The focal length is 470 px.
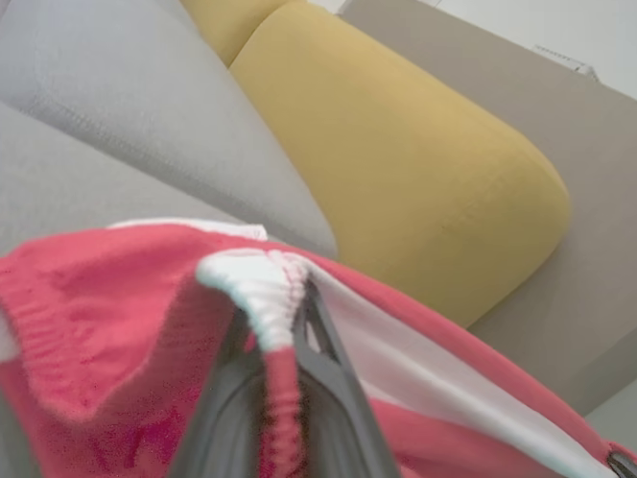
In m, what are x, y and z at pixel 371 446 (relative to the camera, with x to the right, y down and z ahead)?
(0.007, 0.028, 0.063)

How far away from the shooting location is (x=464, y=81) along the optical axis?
1.286 meters

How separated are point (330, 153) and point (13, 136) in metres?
0.771

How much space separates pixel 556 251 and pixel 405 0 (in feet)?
3.482

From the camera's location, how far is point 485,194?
77.1 cm

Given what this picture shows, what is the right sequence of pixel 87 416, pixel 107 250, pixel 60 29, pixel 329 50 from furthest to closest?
1. pixel 329 50
2. pixel 60 29
3. pixel 107 250
4. pixel 87 416

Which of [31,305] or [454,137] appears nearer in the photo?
[31,305]

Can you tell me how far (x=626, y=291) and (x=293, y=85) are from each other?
87.5cm

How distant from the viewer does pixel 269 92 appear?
131.7cm

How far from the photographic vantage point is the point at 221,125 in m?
0.737

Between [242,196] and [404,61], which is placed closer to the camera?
[242,196]

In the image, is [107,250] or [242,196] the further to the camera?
[242,196]

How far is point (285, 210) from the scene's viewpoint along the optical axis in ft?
2.374

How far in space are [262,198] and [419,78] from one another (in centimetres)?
52.0

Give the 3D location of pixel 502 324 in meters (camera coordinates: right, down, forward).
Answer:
(0.365, 0.172, 0.960)

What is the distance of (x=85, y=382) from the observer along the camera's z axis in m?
0.153

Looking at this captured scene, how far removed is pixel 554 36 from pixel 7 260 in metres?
1.682

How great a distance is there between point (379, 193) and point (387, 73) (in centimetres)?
31.8

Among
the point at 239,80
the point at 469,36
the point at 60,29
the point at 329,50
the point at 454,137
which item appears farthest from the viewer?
the point at 239,80

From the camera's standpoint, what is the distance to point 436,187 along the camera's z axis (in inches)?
31.55

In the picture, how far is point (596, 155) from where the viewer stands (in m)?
0.978

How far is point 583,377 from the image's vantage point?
2.865 feet

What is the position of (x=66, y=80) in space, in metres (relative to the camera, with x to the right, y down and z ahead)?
(-0.292, -0.185, 0.525)
